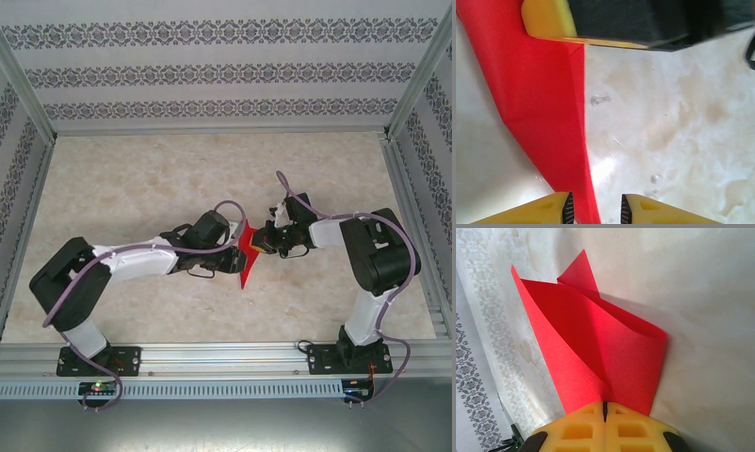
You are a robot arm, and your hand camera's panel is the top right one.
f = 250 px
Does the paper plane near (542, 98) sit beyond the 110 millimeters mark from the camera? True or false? True
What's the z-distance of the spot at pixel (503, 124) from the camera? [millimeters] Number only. 126
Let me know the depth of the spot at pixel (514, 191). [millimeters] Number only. 127
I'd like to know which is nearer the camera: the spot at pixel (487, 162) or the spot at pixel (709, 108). spot at pixel (487, 162)
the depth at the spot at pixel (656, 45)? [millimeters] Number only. 104
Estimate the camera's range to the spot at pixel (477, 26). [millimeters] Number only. 116
